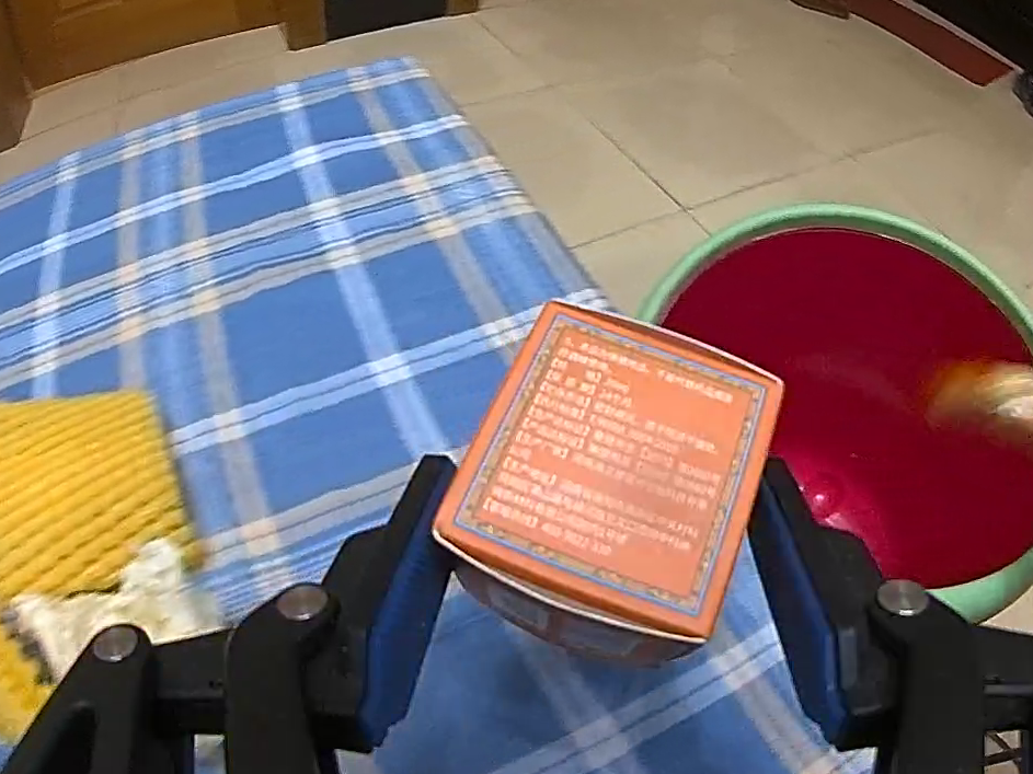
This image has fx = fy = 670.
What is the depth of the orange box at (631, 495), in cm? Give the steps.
Real size ≈ 4.3 cm
Opposite edges: (475, 435), (741, 537)
Apparent size = √((741 - 475)² + (537 - 435)²) = 285 px
Depth = focal length · real size / apparent size = 670 · 4.3 / 285 = 10.1 cm
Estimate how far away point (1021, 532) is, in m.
0.28
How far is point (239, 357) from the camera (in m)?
0.24
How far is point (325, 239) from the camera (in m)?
0.29
